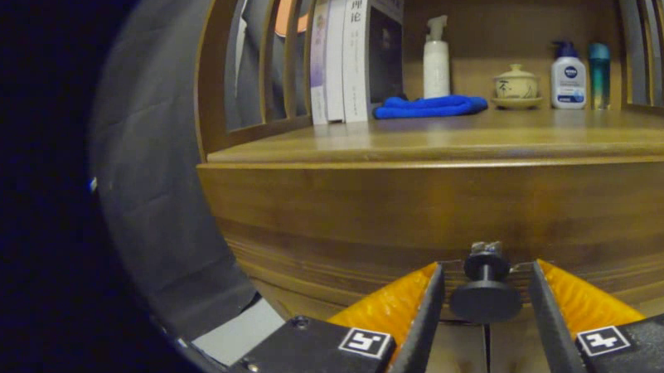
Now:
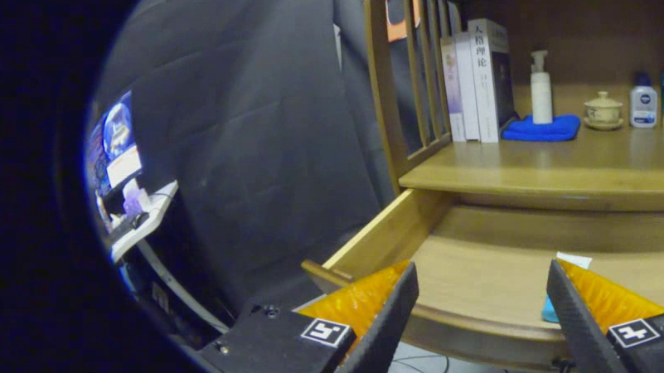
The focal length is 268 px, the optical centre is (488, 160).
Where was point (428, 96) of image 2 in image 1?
[286, 60]
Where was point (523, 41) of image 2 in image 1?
[423, 15]
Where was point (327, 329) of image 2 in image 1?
on the gripper
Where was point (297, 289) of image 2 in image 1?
[207, 311]
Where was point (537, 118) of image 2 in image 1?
[428, 96]
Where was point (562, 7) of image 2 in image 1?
out of view
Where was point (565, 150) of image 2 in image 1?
[455, 121]
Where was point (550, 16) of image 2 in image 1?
out of view
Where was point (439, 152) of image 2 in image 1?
[286, 133]
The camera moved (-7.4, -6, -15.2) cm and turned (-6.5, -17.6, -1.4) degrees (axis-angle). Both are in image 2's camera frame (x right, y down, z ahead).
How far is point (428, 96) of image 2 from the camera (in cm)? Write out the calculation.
Match in image 1: (286, 60)
Lens distortion: too large to triangulate
Depth by eye ≈ 45.2 cm
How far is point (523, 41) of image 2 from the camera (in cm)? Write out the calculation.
Match in image 1: (423, 15)
Lens distortion: too large to triangulate
Depth by eye ≈ 55.3 cm
